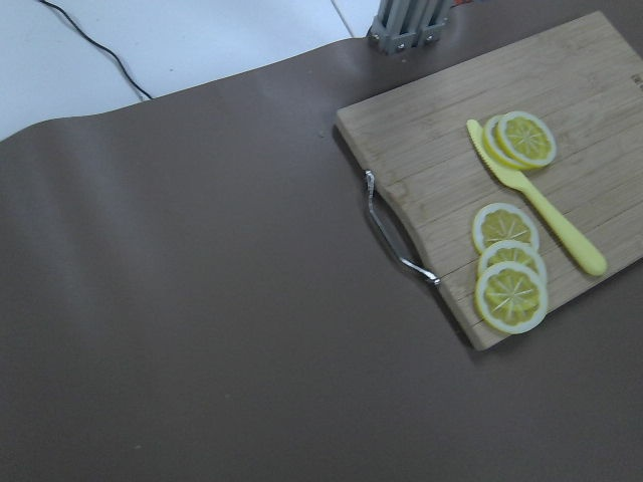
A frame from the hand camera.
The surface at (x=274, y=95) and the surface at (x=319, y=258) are 165 mm apart.
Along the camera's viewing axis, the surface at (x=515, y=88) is 458 mm out.
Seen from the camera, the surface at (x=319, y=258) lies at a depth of 391 mm.
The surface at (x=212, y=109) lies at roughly 428 mm from the camera.
